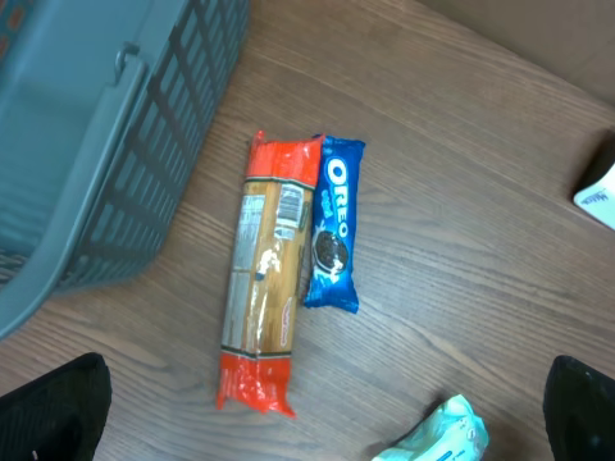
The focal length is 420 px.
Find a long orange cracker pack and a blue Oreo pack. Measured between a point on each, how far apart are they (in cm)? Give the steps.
Long orange cracker pack: at (285, 161), depth ≈ 44.3 cm
Blue Oreo pack: at (333, 292), depth ≈ 44.2 cm
Difference in the image plane ≈ 14.8 cm
Depth difference = 44.3 − 44.2 = 0.1 cm
Total distance = √(difference in the image plane² + depth difference²) = √(14.8² + 0.1²) = 14.8 cm
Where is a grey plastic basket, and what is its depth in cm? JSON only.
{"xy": [68, 90], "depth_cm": 47.2}
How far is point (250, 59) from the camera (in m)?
0.51
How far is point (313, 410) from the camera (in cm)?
45.3
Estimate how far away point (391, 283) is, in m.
0.48
